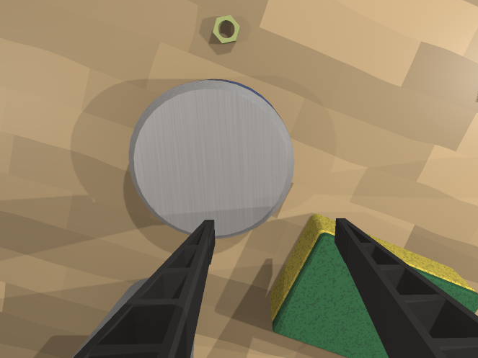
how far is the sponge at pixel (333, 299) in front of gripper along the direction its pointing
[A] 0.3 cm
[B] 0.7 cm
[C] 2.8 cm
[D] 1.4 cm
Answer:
C
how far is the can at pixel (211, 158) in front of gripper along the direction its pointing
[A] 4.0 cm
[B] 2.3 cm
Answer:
B
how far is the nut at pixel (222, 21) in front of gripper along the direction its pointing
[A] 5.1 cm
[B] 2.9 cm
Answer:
A
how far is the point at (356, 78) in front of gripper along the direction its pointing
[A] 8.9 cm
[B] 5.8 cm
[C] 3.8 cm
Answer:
B
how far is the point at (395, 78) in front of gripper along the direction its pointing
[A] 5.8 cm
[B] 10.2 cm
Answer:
A
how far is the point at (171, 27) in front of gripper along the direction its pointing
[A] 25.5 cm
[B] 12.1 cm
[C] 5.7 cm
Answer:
C
